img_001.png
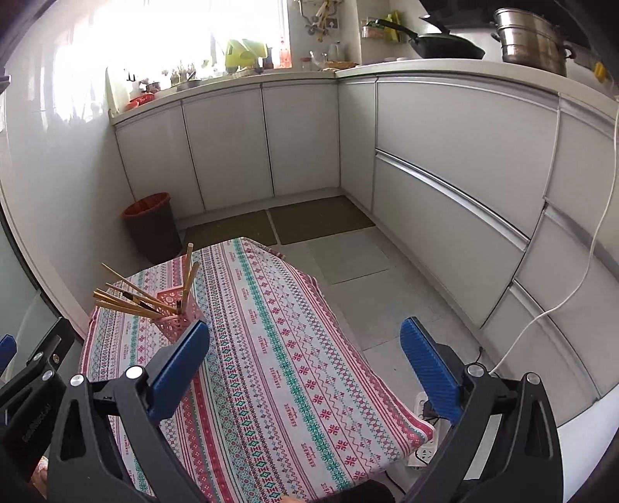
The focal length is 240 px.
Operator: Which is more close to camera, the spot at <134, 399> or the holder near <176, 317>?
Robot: Out of the spot at <134, 399> and the holder near <176, 317>, closest to the camera is the spot at <134, 399>.
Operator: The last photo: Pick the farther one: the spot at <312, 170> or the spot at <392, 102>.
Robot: Between the spot at <312, 170> and the spot at <392, 102>, the more distant from the lens is the spot at <312, 170>.
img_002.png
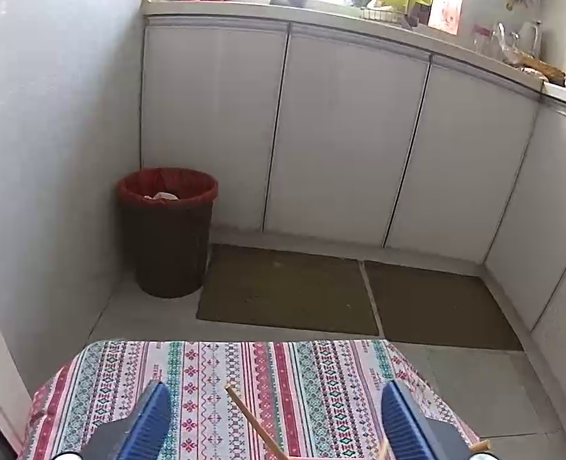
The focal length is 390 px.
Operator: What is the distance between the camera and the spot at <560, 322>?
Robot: Seen from the camera, the spot at <560, 322> lies at a depth of 32.7in.
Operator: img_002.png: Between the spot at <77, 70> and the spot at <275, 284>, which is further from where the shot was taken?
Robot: Comparing the spot at <77, 70> and the spot at <275, 284>, the more distant object is the spot at <275, 284>.
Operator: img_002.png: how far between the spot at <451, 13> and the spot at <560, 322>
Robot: Measured in 3D, the distance from the spot at <451, 13> to the spot at <560, 322> is 50.7in.
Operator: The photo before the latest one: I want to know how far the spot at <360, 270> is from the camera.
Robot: The spot at <360, 270> lies at roughly 36.7in from the camera.
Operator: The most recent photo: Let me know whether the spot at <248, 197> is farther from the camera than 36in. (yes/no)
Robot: yes
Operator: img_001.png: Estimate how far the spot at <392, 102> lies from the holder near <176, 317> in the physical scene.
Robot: As the crow flies, the holder near <176, 317> to the spot at <392, 102> is 35.7in.
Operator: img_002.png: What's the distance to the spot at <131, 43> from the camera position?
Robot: The spot at <131, 43> is at a depth of 34.5in.
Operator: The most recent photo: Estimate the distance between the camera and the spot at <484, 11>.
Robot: The spot at <484, 11> is at a depth of 52.2in.
